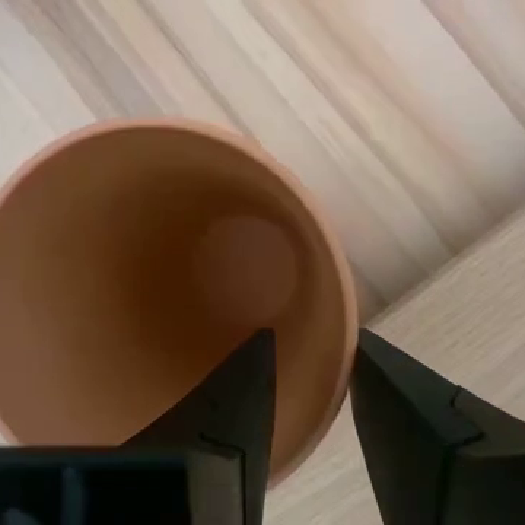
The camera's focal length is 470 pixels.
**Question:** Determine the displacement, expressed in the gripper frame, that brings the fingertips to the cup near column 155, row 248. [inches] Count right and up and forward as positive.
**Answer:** [-2.0, 0.2, 2.3]

